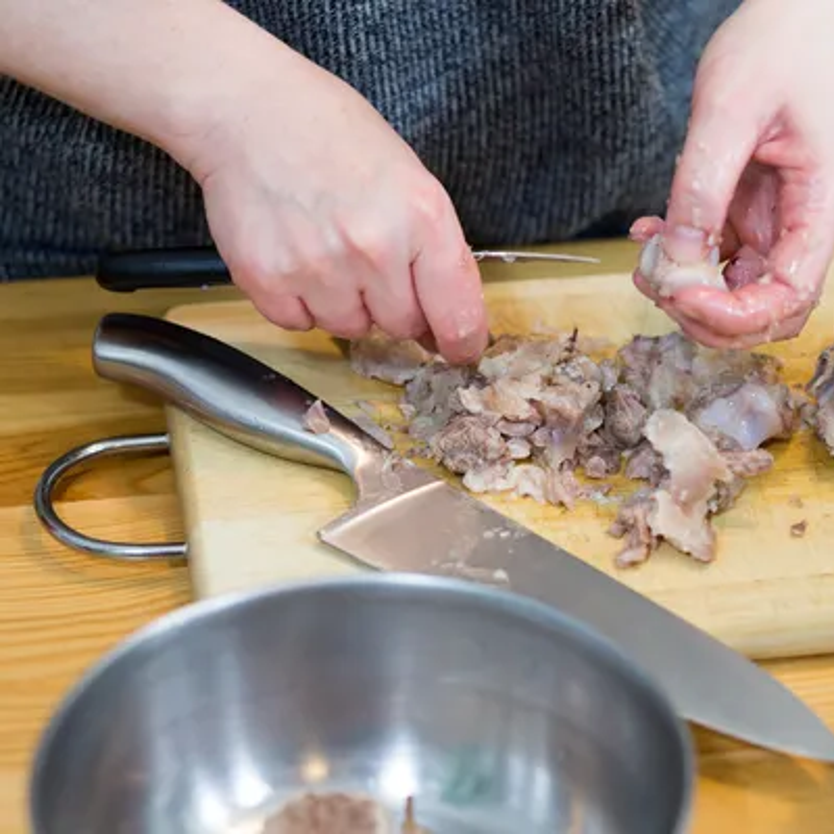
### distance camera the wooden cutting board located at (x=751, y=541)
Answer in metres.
0.870 m

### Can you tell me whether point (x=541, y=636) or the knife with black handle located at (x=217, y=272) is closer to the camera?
point (x=541, y=636)

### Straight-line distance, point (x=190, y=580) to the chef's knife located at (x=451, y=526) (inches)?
3.8 in

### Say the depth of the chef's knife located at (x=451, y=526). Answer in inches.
33.6 in

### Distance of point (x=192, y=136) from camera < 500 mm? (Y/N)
N

